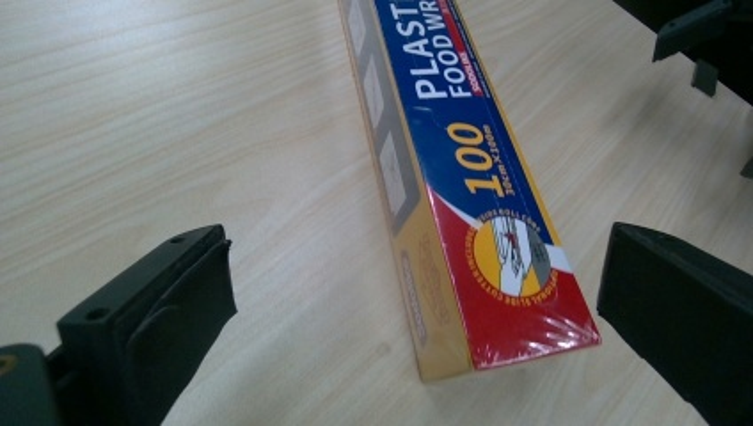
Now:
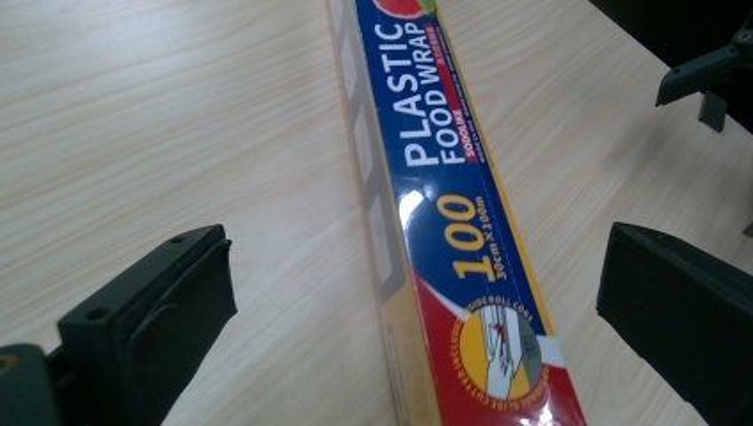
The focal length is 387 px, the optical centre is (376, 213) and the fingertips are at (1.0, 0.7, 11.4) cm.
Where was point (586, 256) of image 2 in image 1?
[587, 204]
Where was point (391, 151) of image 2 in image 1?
[402, 85]
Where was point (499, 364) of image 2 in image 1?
[511, 266]
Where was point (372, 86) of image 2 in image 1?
[382, 30]
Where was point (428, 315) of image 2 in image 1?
[444, 222]
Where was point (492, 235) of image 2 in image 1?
[500, 157]
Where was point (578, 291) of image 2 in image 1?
[580, 233]
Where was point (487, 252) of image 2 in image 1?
[496, 172]
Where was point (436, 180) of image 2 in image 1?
[445, 110]
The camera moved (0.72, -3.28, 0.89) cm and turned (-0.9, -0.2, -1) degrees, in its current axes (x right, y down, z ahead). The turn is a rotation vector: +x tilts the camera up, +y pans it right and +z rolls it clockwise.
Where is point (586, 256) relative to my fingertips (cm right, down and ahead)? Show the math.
Match in image 1: (587, 204)
Lens distortion: small
With the camera's turn undone = (587, 204) rotated by (0.9, 0.2, 1) degrees = (589, 202)
Parallax in y = 202 - 256 = -54 px
Pixels from centre = 202 - 213 = -11 px
Depth = (focal length * move down - pixels from centre * move ahead) / parallax = (387 * (-3.28) - (-11) * 0.89) / (-54) = (-1269.36 - (-9.79)) / (-54) = -1259.57 / (-54) = 23.3 cm
Right of the camera: about 12.8 cm
Down from the camera: about 2.6 cm
From the fingertips = (right, down, depth) - fingertips = (12.8, 2.6, 23.3) - (1.0, 0.7, 11.4) = (11.8, 1.9, 11.9) cm
Would the fingertips close on that exact spot? no
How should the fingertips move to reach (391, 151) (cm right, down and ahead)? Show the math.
Match in image 1: (402, 85)
Lens distortion: small
With the camera's turn undone = (402, 85) rotated by (0.9, 0.2, 1) degrees = (406, 79)
Parallax in y = 79 - 151 = -72 px
Pixels from centre = 79 - 213 = -134 px
Depth = (focal length * move down - pixels from centre * move ahead) / parallax = (387 * (-3.28) - (-134) * 0.89) / (-72) = (-1269.36 - (-119.26)) / (-72) = -1150.1 / (-72) = 16.0 cm
Right of the camera = (x - centre x) * depth / focal length = (391 - 376) * 16.0 / 387 = 0.6 cm
Down from the camera = (y - centre y) * depth / focal length = (151 - 213) * 16.0 / 387 = -2.6 cm
From the fingertips = (right, down, depth) - fingertips = (0.6, -2.6, 16.0) - (1.0, 0.7, 11.4) = (-0.4, -3.3, 4.6) cm
Would the fingertips close on that exact spot? no
